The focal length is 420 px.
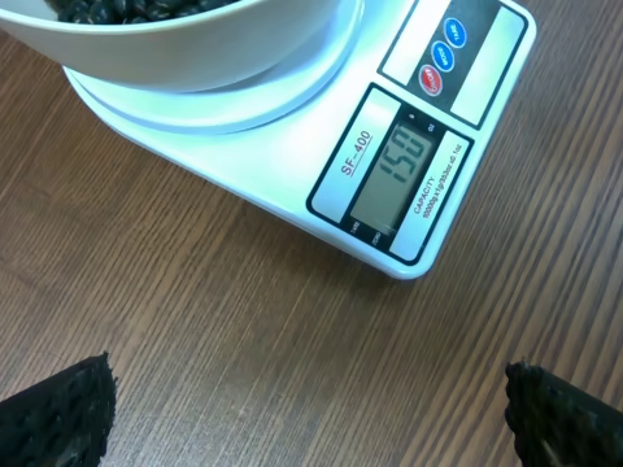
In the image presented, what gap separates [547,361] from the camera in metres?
0.19

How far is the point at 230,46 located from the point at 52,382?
0.10m

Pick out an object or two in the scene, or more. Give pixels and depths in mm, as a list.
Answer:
- display [395,169]: 188 mm

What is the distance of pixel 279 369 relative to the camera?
0.624 feet

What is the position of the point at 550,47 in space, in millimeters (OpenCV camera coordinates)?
(129, -101, 223)

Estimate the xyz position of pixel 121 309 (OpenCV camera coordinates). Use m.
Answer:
(-0.087, 0.035, 0.195)

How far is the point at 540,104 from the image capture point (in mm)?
217

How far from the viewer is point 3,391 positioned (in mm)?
187

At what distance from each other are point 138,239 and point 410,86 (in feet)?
0.48

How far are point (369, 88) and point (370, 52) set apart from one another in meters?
0.02

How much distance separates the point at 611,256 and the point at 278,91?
178 millimetres

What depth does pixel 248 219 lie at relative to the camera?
203 millimetres

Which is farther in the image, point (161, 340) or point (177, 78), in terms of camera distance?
point (161, 340)

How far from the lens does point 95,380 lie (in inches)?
3.48

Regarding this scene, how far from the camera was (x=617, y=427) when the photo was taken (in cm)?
6.5

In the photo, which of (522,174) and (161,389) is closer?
(161,389)

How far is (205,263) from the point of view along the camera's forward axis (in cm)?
19.9

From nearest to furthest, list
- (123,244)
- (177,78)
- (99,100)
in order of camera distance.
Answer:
(177,78) → (99,100) → (123,244)
